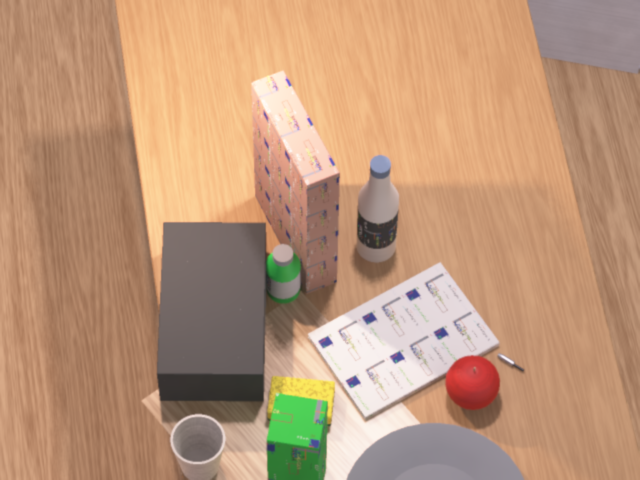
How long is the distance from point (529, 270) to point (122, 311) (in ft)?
3.062

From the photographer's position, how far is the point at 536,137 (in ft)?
12.120

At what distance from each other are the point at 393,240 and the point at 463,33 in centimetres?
42.8

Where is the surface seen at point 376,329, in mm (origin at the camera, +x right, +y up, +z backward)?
(83, -132, -3510)

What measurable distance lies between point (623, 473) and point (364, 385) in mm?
394

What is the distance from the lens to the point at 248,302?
11.300 feet

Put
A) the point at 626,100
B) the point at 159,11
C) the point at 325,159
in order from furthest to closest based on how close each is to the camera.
the point at 626,100 → the point at 159,11 → the point at 325,159

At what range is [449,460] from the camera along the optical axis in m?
3.408

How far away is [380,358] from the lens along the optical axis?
3.485 meters

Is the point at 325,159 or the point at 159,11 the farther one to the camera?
the point at 159,11

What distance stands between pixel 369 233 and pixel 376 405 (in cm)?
25.8

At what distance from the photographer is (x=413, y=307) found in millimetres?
3529

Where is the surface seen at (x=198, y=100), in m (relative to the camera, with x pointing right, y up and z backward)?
(-0.190, 0.218, -3.725)

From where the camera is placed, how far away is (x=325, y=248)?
11.344 feet

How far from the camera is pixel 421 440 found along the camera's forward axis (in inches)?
134.44

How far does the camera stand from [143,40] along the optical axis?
12.407ft

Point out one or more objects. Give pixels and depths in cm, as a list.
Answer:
- cup (198,446): 341.2 cm
- box (212,312): 343.5 cm

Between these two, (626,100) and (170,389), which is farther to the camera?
(626,100)
